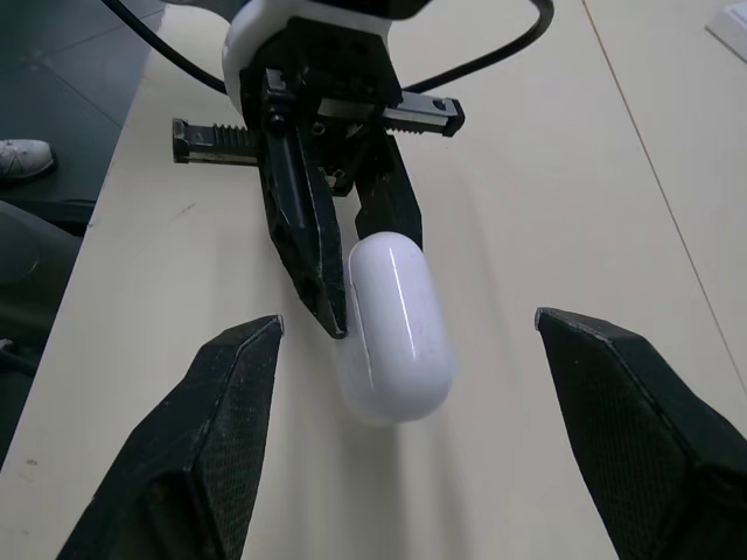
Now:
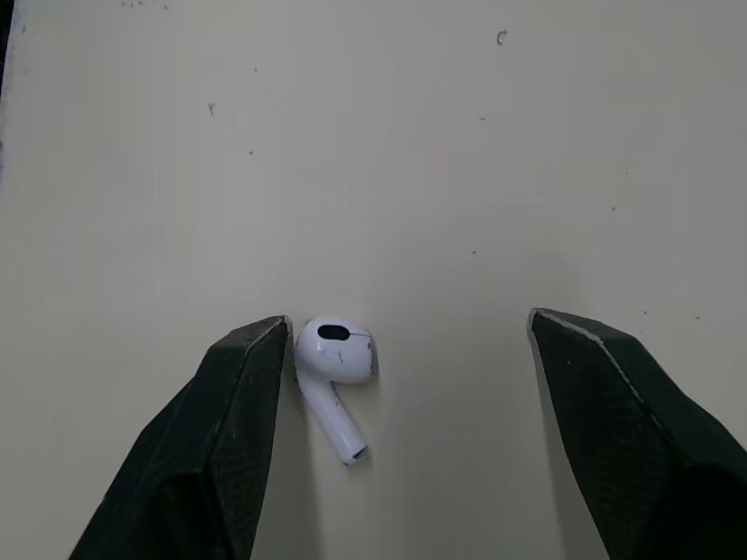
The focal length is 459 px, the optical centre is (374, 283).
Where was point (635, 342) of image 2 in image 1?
on the gripper
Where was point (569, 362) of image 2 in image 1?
on the gripper
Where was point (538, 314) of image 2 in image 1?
on the gripper
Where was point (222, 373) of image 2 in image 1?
on the gripper
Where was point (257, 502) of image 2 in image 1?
on the gripper
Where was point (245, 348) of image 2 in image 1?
on the gripper
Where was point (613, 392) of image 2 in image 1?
on the gripper
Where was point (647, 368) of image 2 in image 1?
on the gripper
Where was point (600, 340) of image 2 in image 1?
on the gripper
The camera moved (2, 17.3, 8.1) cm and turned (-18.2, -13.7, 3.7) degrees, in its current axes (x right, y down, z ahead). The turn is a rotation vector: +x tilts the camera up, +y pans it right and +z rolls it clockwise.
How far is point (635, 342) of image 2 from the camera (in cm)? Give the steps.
Match in image 1: it moves with the camera, so can't triangulate
Depth by eye ≈ 7.7 cm
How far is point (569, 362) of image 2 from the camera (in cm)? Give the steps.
Match in image 1: it moves with the camera, so can't triangulate
Depth by eye ≈ 8.4 cm
